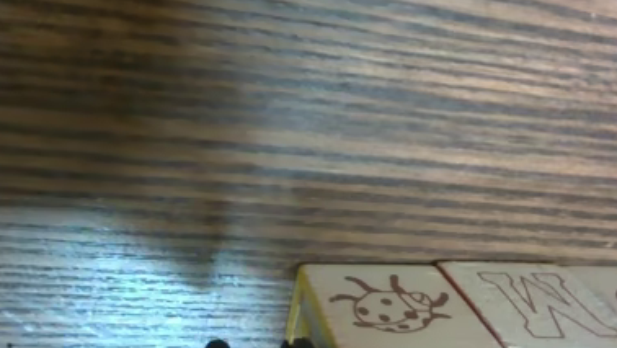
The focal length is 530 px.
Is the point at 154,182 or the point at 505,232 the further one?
the point at 505,232

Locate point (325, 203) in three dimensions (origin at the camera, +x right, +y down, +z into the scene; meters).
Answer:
(0.003, 0.006, 0.104)

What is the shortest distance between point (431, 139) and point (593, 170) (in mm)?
39

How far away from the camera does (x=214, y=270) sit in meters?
0.104

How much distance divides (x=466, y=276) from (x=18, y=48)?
9.4 cm

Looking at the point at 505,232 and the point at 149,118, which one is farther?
the point at 505,232

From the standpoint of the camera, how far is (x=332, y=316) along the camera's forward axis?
94mm

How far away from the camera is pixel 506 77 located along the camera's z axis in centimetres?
10.2

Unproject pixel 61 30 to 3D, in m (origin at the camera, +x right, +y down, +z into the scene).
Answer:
(-0.038, -0.022, 0.078)

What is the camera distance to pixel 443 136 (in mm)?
104

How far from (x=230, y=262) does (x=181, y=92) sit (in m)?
0.036

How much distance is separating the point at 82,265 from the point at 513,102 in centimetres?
8.7

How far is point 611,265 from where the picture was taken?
0.131 meters

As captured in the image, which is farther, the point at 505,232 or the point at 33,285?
the point at 505,232

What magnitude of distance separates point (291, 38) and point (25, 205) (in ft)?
0.178

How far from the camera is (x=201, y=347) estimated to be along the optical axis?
11.2 cm

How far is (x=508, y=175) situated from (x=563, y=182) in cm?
1.3

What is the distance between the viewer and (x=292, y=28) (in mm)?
87

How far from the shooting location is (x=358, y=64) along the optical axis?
0.305 ft

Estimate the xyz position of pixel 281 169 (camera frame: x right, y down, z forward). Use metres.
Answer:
(-0.005, -0.001, 0.098)

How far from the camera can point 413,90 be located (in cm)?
9.8
